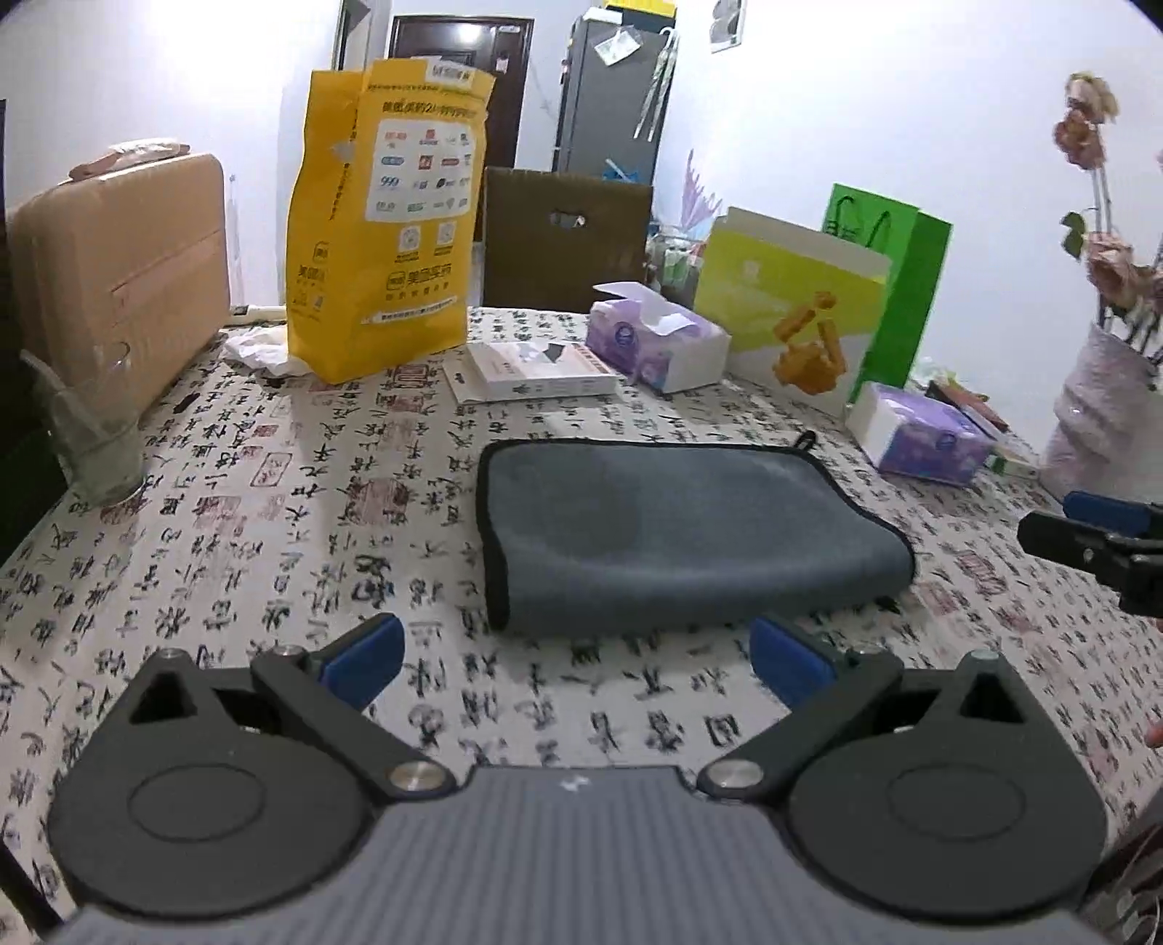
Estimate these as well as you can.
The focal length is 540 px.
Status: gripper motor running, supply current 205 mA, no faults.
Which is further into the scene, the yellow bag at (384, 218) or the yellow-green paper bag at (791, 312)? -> yellow-green paper bag
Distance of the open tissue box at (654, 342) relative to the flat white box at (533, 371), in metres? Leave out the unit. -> 0.127
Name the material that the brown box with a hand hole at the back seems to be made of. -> Cardboard
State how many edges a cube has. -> 12 edges
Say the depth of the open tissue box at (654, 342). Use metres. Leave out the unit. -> 0.532
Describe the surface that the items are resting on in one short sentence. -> The items are on a table covered with a pale cloth printed with Chinese characters.
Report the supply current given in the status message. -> 205 mA
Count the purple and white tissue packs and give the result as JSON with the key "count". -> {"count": 2}
